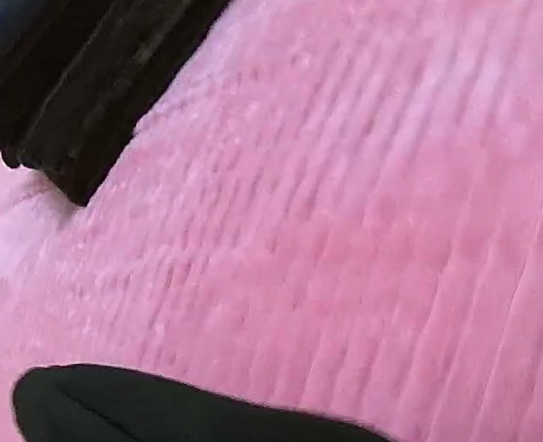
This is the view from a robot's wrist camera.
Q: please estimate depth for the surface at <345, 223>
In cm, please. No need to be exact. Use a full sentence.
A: The distance between the lens and the surface at <345, 223> is 30cm.
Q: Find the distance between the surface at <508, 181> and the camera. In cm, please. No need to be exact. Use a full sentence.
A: In this image, the depth of the surface at <508, 181> is roughly 24cm.
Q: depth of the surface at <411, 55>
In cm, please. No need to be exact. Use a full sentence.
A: The camera sees the surface at <411, 55> at a depth of 32cm.
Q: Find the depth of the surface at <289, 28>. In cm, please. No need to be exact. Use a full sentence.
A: The range from the camera to the surface at <289, 28> is 44cm.
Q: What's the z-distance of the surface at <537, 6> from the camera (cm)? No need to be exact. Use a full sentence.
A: Looking through the camera, the surface at <537, 6> is about 27cm away.
